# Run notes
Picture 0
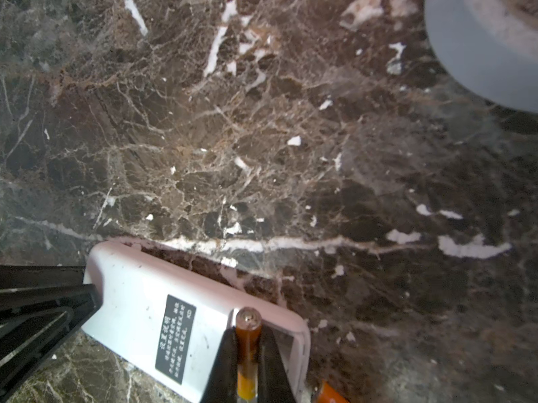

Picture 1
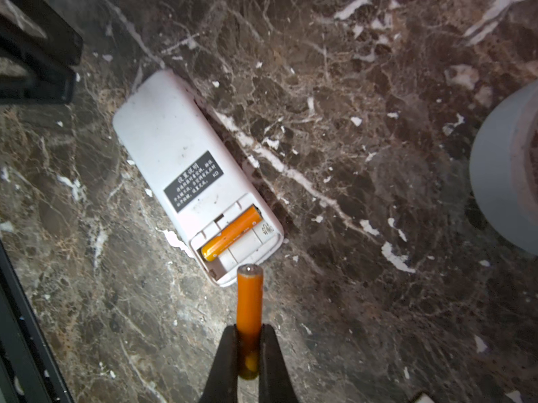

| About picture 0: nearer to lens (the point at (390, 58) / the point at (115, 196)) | The point at (390, 58). |
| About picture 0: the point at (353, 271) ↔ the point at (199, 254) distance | 3 in. |
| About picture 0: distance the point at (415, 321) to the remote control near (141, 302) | 5 in. |
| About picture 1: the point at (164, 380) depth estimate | 6 in. |
